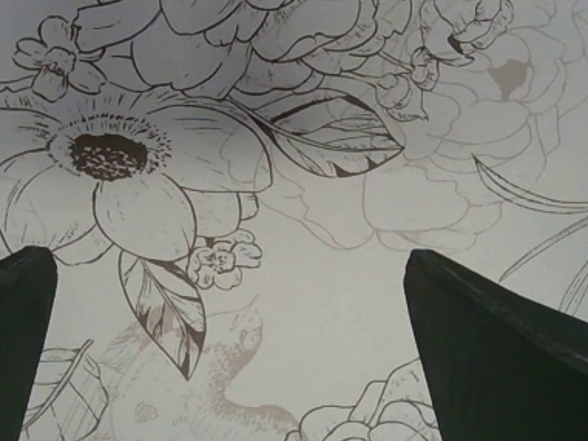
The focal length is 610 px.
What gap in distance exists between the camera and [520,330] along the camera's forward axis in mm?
95

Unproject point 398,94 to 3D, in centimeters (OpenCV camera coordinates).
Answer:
(3.3, -4.0, 19.3)

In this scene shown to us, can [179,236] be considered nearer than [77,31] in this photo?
No

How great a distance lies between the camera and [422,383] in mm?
232

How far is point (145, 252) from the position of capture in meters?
0.192

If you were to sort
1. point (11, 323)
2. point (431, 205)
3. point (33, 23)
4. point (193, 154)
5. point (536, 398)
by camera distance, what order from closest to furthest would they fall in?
point (536, 398) → point (11, 323) → point (33, 23) → point (193, 154) → point (431, 205)

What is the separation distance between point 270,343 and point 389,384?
4.9 cm

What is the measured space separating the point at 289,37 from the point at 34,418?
15.4 cm

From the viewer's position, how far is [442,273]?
12.9cm

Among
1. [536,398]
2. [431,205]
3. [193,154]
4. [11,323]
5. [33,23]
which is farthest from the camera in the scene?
[431,205]

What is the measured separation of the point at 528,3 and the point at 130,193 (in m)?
0.137

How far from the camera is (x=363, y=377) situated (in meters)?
0.226

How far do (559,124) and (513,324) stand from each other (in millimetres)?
132

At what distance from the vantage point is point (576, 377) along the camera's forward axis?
0.080 m

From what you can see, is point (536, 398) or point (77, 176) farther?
point (77, 176)

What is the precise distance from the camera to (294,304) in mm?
210

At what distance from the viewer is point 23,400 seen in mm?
126

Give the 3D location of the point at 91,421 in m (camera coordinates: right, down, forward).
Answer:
(-0.071, 0.071, 0.209)

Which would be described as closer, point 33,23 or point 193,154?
point 33,23

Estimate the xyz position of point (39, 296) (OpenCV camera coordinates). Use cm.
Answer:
(-5.8, 1.8, 13.4)

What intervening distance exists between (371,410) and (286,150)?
10.6cm

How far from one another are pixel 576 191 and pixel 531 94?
0.040m

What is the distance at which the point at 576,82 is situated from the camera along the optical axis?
0.204m
